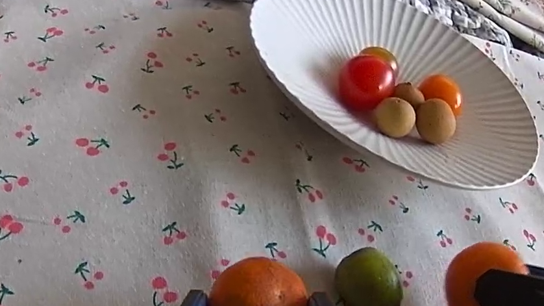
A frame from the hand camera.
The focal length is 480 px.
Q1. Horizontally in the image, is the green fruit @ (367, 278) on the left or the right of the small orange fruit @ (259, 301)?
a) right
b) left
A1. a

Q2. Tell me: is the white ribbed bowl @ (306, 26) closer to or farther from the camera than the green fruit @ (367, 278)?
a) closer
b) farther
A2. b

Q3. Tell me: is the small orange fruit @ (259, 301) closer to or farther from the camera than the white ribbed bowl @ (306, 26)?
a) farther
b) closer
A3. b

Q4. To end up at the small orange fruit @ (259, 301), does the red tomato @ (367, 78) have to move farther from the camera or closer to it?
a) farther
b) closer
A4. b

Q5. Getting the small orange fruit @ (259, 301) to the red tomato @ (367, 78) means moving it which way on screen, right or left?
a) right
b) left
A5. a

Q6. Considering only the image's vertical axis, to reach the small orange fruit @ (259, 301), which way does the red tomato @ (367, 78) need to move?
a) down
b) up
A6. a

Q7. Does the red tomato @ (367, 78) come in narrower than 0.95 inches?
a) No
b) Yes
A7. a

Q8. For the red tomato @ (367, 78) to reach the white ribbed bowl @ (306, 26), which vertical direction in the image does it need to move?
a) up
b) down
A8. a

